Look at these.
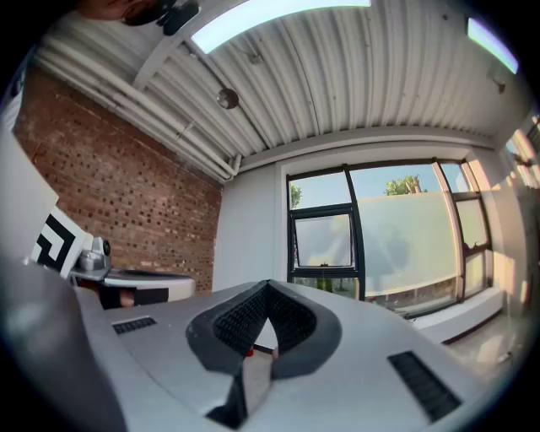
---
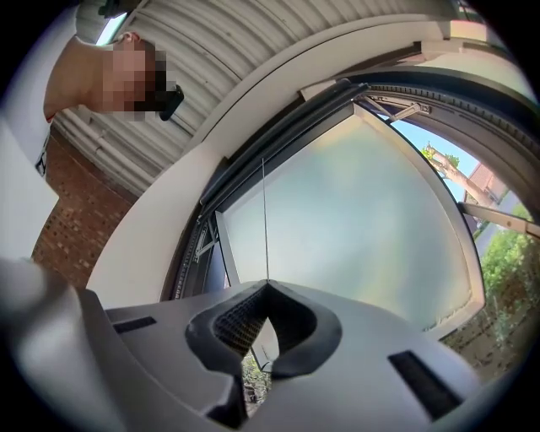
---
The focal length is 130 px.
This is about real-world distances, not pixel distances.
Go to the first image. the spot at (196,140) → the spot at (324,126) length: 5 feet.
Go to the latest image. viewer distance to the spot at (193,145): 4 feet.
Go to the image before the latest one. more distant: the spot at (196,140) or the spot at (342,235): The spot at (342,235).
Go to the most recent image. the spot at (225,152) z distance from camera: 4 feet.
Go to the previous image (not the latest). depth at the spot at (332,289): 5 feet.
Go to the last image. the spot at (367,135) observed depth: 1 foot.
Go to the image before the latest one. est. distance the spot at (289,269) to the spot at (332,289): 2 feet.
